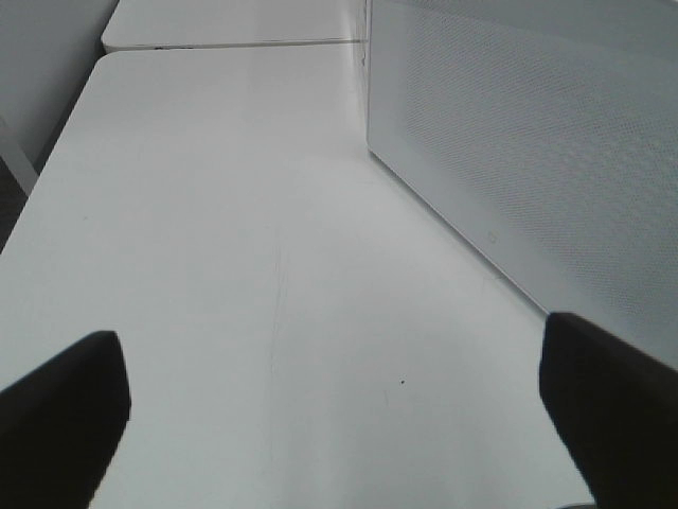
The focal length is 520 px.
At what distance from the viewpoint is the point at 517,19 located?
1.047ft

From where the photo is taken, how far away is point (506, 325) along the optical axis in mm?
412

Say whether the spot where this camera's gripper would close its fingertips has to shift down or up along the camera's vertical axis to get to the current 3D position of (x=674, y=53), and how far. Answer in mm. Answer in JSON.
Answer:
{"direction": "up", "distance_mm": 115}

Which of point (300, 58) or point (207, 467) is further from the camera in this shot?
point (300, 58)

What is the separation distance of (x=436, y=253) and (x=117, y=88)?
461 millimetres

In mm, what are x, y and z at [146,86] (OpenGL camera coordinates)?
(-240, 183, -663)

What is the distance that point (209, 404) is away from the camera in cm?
37.5

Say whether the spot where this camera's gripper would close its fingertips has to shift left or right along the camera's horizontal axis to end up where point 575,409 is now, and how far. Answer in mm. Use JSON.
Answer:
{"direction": "right", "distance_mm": 49}

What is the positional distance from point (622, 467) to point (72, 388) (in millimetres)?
101

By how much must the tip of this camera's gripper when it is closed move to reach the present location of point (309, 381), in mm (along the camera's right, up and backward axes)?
(-20, -78, -264)

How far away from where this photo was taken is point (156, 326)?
0.422 m

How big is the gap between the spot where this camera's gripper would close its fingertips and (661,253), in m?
0.253

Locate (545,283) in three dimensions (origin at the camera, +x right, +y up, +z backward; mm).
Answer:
(158, -40, -400)

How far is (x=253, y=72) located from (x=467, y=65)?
37.4 cm

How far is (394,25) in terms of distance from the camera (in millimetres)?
432

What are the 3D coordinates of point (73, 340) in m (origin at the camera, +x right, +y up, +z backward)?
(-0.207, -0.086, -0.415)

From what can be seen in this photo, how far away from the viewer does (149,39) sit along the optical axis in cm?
74.5

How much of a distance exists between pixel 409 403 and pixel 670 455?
0.996ft

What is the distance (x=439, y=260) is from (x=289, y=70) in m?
0.355

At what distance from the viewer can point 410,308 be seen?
0.425 metres

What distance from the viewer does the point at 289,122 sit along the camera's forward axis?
0.602 metres

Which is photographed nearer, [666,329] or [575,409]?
[575,409]

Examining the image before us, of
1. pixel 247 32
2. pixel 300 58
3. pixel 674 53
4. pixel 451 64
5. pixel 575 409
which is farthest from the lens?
pixel 247 32

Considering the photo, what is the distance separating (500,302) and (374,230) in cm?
12.8

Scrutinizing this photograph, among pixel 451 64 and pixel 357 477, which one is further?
pixel 451 64

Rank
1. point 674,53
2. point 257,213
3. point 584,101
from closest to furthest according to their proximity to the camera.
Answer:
point 674,53, point 584,101, point 257,213

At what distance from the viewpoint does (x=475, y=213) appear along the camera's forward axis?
17.31 inches
